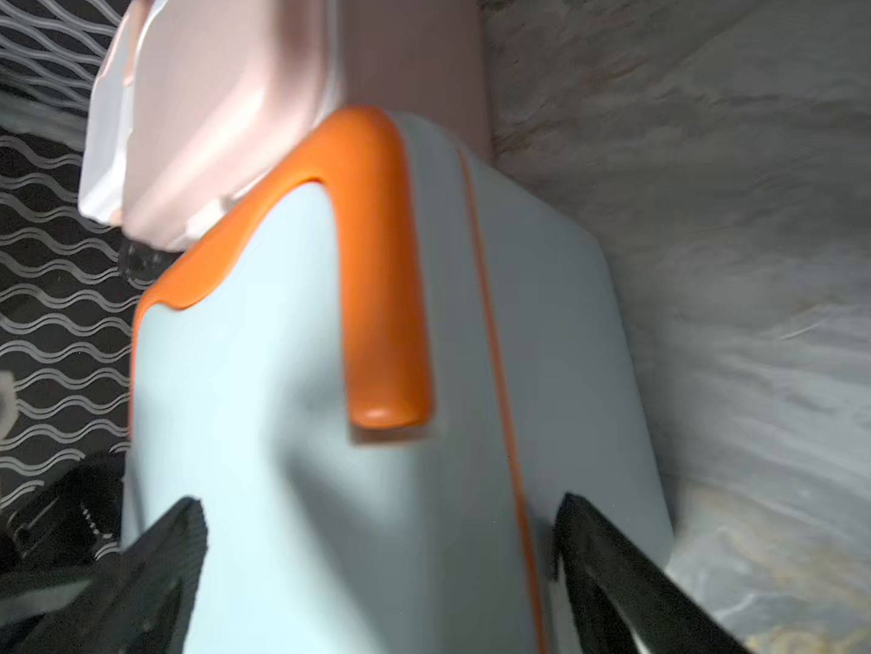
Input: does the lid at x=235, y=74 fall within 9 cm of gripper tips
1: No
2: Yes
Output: 1
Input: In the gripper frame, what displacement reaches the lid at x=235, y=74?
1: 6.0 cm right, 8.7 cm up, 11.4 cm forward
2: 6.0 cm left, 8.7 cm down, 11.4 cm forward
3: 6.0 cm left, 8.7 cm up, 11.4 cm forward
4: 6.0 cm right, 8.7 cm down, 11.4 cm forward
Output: 3
